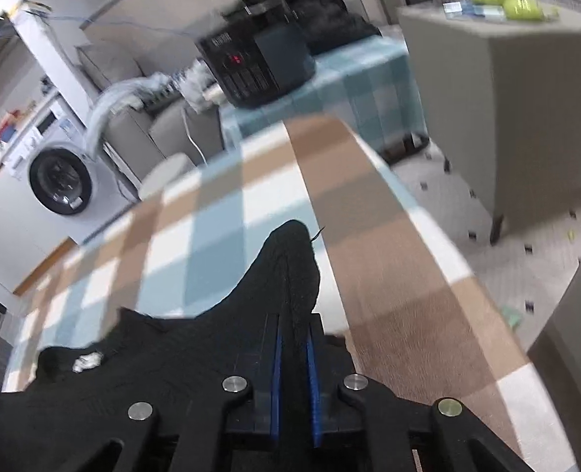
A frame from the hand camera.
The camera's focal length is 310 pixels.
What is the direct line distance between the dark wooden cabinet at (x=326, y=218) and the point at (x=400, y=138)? I'd need a view that shows the dark wooden cabinet, and this one doesn't.
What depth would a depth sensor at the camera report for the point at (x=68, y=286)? 0.428 metres.
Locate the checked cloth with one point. (x=227, y=205)
